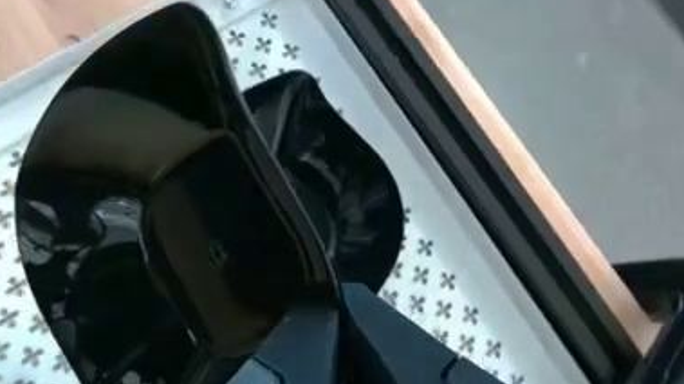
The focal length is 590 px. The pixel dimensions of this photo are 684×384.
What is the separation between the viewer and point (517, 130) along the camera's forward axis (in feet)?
4.013

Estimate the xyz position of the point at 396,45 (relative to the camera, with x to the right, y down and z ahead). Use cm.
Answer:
(2.1, -5.7, 23.6)

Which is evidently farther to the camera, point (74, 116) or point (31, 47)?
point (31, 47)

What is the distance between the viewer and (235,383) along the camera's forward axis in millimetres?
67

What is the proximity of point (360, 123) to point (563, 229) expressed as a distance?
9.1 cm

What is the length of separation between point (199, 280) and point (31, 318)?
113mm

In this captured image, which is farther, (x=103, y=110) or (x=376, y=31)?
(x=376, y=31)

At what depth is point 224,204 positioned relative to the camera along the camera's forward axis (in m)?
0.116

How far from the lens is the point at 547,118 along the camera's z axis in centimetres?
124.8

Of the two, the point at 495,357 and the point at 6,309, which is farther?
the point at 495,357

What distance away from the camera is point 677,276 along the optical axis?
0.252 m

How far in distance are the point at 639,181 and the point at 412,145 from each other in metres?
1.172

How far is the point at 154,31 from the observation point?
0.114m

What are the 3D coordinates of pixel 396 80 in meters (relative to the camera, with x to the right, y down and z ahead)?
(0.020, -0.043, 0.233)

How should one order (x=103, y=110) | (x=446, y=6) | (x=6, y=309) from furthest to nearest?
(x=446, y=6) > (x=6, y=309) > (x=103, y=110)

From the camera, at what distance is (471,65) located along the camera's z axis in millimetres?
1238

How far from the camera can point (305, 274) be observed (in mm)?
108

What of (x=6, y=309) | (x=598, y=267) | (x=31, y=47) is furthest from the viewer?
(x=598, y=267)

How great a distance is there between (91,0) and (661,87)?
136.2cm

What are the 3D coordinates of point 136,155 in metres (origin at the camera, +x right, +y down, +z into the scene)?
(-0.043, -0.007, 0.119)

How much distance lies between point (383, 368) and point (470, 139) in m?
0.171

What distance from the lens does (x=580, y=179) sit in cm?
122.8

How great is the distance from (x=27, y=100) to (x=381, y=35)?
0.452ft
